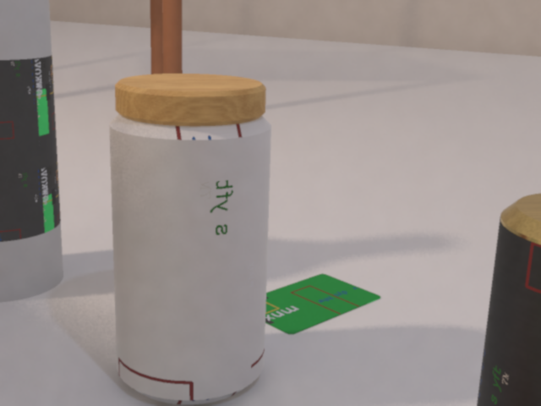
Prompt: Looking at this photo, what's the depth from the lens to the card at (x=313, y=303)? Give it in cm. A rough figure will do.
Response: It's roughly 47 cm from the lens.

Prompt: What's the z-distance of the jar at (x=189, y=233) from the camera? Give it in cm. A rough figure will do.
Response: Its depth is about 32 cm.

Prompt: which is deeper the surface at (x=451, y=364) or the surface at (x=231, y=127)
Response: The surface at (x=451, y=364) is further away.

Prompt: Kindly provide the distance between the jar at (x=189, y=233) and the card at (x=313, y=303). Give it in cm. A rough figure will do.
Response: About 17 cm apart.

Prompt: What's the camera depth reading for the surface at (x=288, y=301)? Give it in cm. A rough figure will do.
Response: Around 47 cm.

